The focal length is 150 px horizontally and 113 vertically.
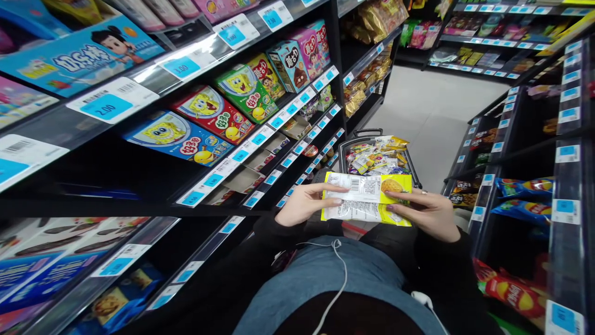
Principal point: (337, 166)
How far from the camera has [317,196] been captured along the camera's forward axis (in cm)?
26.1

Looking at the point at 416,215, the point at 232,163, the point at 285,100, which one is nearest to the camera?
the point at 416,215

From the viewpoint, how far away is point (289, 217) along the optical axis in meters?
0.225

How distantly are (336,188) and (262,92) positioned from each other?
0.380 metres

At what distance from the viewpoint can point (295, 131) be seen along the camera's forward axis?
2.268 feet

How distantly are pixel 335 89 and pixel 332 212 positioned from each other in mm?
708

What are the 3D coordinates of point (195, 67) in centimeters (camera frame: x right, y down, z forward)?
(-23.0, -21.2, 24.2)

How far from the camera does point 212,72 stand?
302 millimetres

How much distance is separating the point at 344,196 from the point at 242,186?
0.513 m

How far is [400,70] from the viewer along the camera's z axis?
174.7cm

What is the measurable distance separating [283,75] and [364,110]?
119.0cm

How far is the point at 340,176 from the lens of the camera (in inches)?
9.87

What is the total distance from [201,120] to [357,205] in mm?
381

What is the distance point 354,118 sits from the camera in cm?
138.9

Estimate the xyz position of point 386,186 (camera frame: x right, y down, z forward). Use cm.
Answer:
(7.9, 4.3, 23.9)

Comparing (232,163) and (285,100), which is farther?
(285,100)

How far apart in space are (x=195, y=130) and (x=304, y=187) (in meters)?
0.289

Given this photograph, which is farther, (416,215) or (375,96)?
(375,96)

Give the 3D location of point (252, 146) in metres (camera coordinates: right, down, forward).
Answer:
(-0.243, -0.075, 0.429)

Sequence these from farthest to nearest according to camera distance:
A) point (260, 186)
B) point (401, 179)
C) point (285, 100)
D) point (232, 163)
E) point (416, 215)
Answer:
point (260, 186), point (285, 100), point (232, 163), point (401, 179), point (416, 215)

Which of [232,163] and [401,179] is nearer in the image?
[401,179]

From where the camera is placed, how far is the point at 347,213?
8.68 inches

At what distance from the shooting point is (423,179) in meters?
1.178
